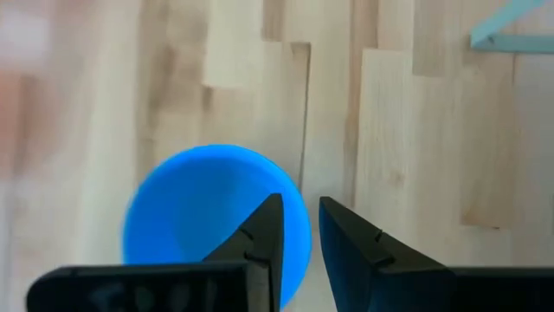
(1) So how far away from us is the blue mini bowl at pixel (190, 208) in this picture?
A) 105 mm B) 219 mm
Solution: B)
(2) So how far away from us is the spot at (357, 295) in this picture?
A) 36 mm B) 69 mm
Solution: B)
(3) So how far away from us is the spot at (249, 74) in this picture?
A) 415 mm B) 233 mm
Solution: B)
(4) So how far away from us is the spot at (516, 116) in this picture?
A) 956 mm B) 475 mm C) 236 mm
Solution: C)
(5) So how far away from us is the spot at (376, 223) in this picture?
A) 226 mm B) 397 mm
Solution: A)
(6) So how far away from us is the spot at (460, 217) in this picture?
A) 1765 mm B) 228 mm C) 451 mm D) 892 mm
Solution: B)
